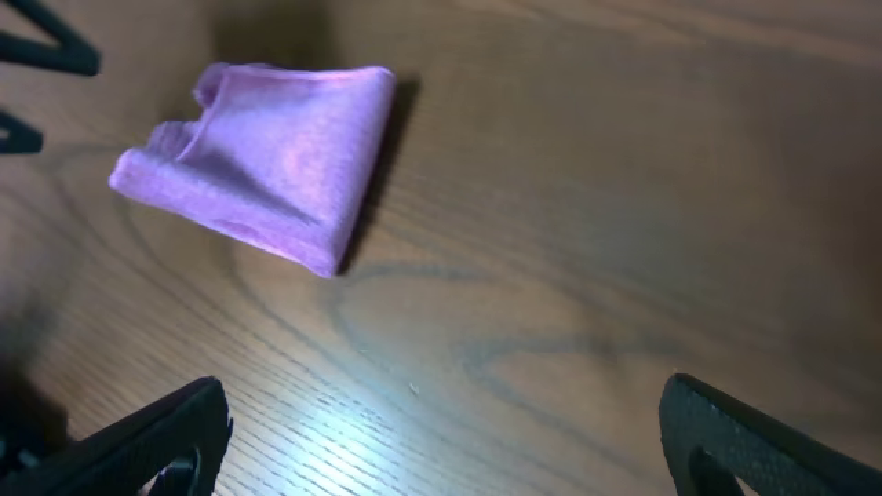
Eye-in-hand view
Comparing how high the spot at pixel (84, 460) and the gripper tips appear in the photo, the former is lower.
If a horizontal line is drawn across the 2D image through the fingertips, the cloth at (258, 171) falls above it.
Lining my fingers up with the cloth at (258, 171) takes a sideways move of 0.117 metres left.
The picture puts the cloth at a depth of 0.288 metres.
